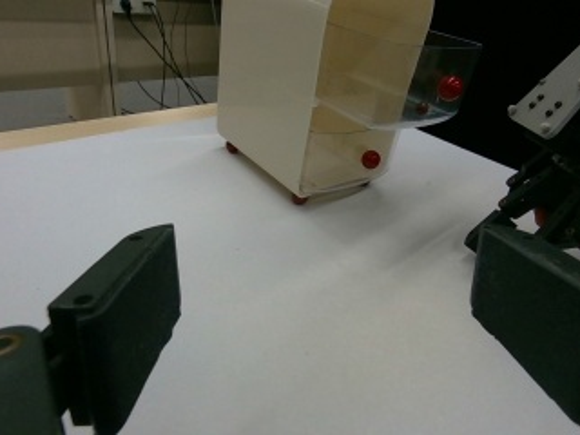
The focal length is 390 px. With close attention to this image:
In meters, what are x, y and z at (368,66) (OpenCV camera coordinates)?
(0.056, -0.107, 0.276)

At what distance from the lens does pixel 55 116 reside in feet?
4.744

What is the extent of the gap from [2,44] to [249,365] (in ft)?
4.725

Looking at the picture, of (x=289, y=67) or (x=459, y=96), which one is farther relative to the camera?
(x=289, y=67)

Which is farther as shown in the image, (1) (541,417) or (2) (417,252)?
(2) (417,252)

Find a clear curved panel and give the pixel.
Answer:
[446, 62]

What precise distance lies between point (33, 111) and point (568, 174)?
160.3 cm

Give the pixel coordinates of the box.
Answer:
[292,89]

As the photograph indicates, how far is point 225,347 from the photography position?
9.25 inches

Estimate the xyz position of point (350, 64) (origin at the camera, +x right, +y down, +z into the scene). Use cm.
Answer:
(4.4, -11.2, 28.5)

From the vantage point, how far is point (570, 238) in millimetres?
266

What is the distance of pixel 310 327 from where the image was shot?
0.258m

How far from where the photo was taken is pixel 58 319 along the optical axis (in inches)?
2.53

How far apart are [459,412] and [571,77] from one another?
0.759 ft

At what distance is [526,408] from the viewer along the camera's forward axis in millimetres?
227

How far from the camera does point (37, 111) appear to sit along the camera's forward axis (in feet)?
4.574

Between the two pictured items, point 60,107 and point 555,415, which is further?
point 60,107

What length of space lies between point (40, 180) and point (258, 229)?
203 mm

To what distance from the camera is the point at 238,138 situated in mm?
417
